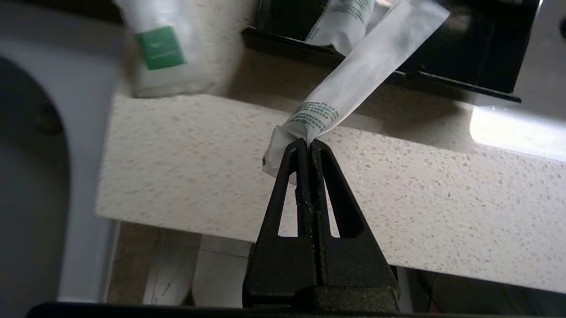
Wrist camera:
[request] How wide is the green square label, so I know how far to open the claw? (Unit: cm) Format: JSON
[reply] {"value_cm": 2.6}
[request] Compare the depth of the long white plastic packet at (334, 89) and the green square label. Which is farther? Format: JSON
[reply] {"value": "green square label"}
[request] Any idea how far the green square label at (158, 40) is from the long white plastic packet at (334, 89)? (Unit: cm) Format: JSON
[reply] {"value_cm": 14.6}
